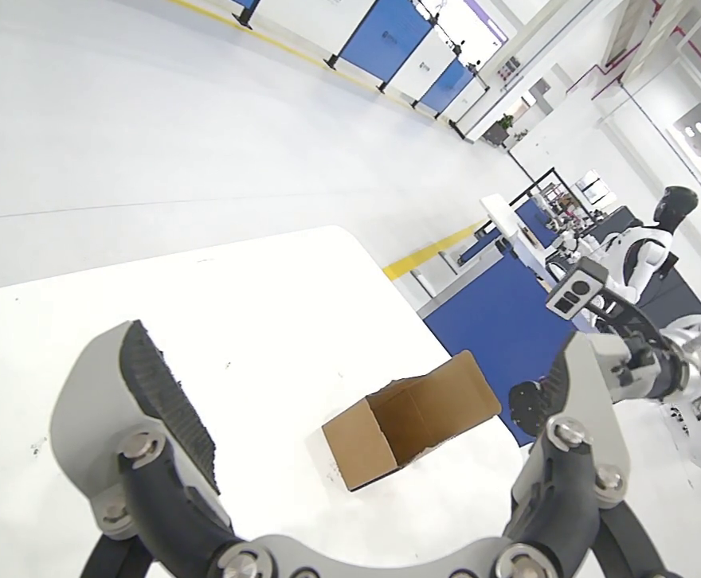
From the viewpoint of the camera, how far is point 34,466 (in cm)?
26.2

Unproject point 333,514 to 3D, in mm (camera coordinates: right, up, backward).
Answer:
(-19, -236, -380)

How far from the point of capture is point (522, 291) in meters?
1.19

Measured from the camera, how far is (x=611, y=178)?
591.7 centimetres

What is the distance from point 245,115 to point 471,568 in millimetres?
2669

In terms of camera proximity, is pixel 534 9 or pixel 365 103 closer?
pixel 365 103

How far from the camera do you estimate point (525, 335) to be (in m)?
1.21

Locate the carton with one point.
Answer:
(403, 428)

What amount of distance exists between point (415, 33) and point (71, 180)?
4.79 meters

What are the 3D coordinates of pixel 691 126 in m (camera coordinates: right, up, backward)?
(5.115, 2.488, -5.305)

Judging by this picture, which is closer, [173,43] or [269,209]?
[269,209]

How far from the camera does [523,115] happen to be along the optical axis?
254.52 inches

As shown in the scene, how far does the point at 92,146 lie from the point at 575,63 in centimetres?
706.9

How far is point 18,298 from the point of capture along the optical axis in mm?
328

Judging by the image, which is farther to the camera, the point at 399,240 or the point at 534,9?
the point at 534,9

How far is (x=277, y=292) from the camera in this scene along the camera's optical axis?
546mm

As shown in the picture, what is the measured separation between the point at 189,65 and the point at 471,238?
2.85 metres

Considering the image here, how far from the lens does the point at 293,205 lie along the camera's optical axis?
2.12 meters
